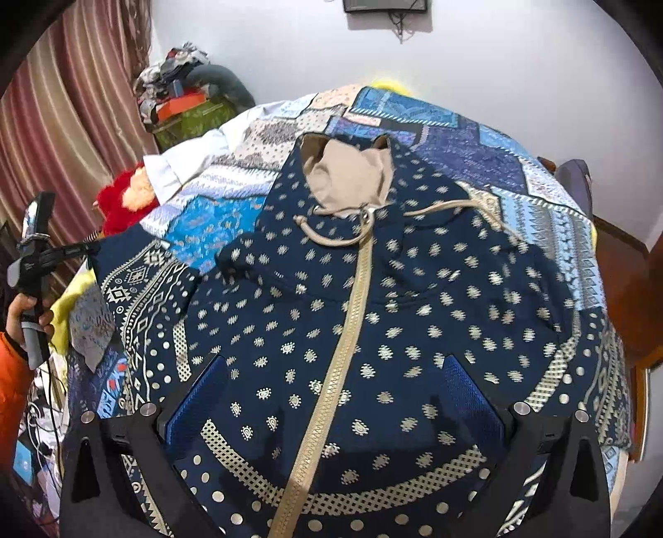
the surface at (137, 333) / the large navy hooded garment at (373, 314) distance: 29.7 cm
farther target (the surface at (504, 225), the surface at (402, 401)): the surface at (504, 225)
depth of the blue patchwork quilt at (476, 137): 40.4 cm
